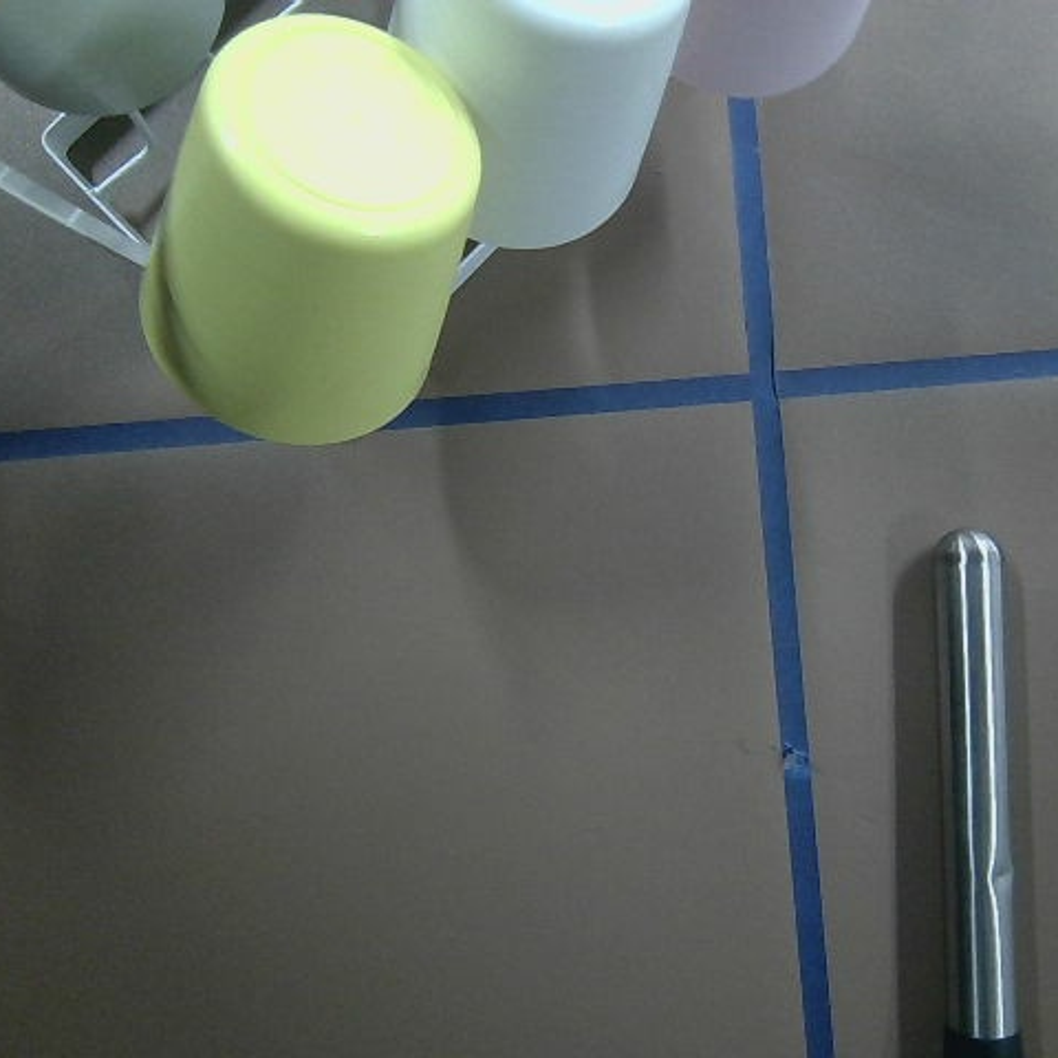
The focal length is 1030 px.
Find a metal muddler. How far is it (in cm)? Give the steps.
Position in the image: (992, 970)
Edge pixels: (945, 795), (1006, 794)
Apparent span = √((1006 - 945)² + (795 - 794)²) = 61 px
Physical span ≈ 2.0 cm
Depth = focal length × physical span / apparent span = 1030 × 2.0 / 61 = 33.8 cm
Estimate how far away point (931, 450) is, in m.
0.37
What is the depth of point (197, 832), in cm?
35.5
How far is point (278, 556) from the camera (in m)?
0.35
